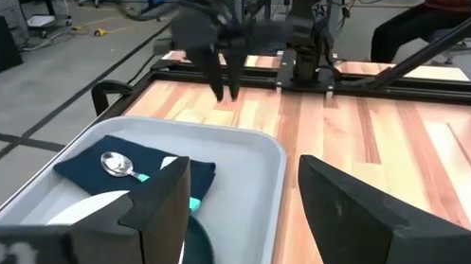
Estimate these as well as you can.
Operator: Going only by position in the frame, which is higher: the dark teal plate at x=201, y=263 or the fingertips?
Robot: the fingertips
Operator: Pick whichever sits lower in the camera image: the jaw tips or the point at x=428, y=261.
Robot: the point at x=428, y=261
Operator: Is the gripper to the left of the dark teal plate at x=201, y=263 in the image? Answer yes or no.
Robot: no
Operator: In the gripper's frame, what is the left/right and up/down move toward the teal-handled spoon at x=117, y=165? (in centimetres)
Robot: left 17.5, then down 18.6
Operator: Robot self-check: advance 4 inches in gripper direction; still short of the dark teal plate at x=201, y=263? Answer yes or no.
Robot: yes
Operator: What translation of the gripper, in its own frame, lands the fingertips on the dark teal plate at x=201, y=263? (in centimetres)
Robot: left 3.0, then down 21.0, then forward 16.3
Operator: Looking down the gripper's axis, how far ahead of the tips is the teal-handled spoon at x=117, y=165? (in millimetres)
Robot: 340
